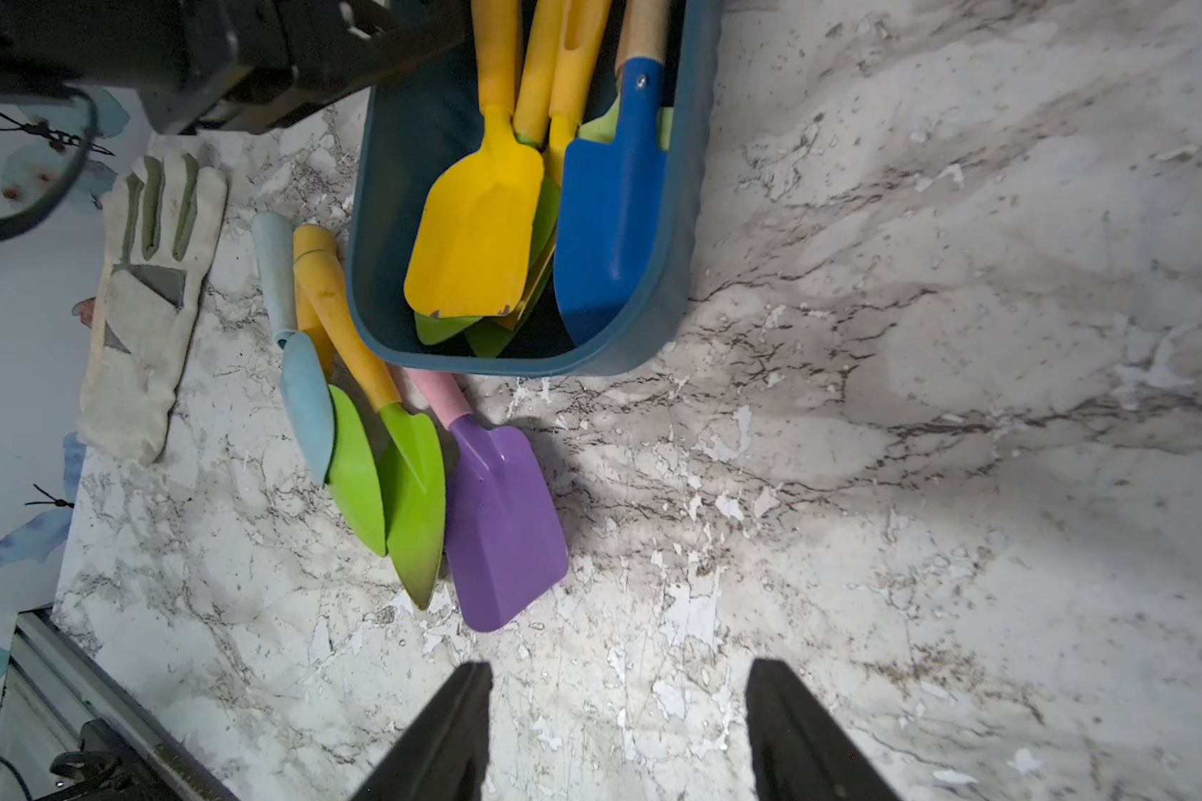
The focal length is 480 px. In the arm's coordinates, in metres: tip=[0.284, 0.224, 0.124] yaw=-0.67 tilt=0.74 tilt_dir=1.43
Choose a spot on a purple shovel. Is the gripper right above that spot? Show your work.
Purple shovel: at (506, 539)
Going straight down, the gripper lands at: (727, 593)
Gap right in the image ≈ -0.108 m
Gap up in the image ≈ 0.018 m
Image right, in the arm's axes = (cos(yaw), sin(yaw)) = (cos(-0.67), sin(-0.67)) = (0.784, -0.621)
Image up, in the arm's axes = (-sin(yaw), cos(yaw)) = (0.621, 0.784)
Move = gap right × image right + gap up × image up = -0.108 × (0.784, -0.621) + 0.018 × (0.621, 0.784) = (-0.073, 0.081) m
Target = tip + move = (0.284, 0.224) + (-0.073, 0.081) = (0.211, 0.305) m
Distance to move = √((-0.073)² + 0.081²) = 0.109 m
Lined up (within 0.02 m)? 0.109 ≥ 0.02, so no
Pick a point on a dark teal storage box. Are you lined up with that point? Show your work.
Dark teal storage box: at (421, 111)
Going straight down, the gripper lands at: (727, 593)
Gap right in the image ≈ -0.141 m
Gap up in the image ≈ 0.225 m
Image right, in the arm's axes = (cos(yaw), sin(yaw)) = (cos(-0.67), sin(-0.67)) = (0.784, -0.621)
Image up, in the arm's axes = (-sin(yaw), cos(yaw)) = (0.621, 0.784)
Move = gap right × image right + gap up × image up = -0.141 × (0.784, -0.621) + 0.225 × (0.621, 0.784) = (0.029, 0.264) m
Target = tip + move = (0.284, 0.224) + (0.029, 0.264) = (0.313, 0.488) m
Distance to move = √(0.029² + 0.264²) = 0.266 m
Lined up (within 0.02 m)? 0.266 ≥ 0.02, so no
